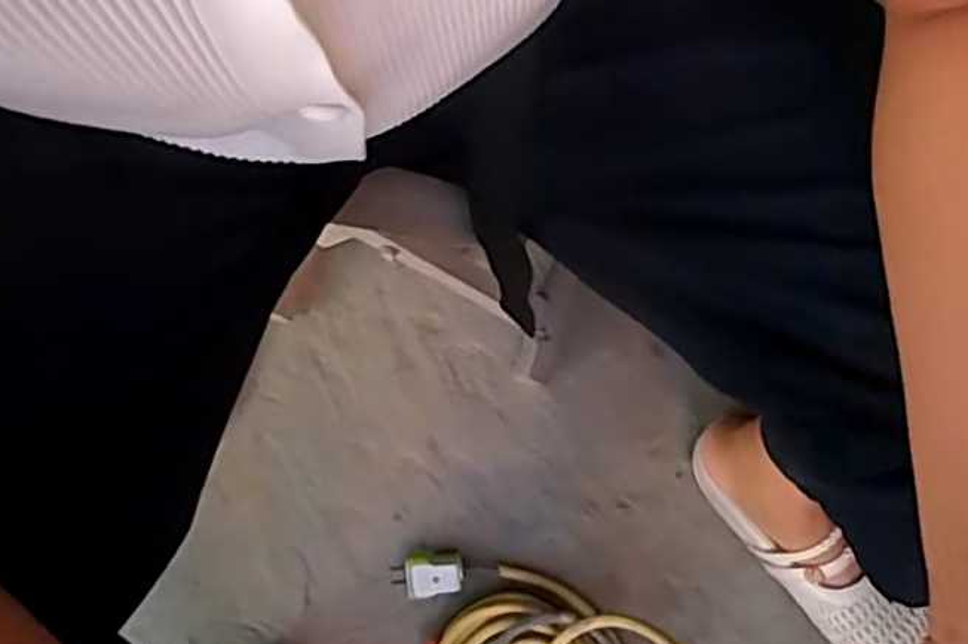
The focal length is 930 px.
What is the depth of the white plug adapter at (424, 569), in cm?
78.1
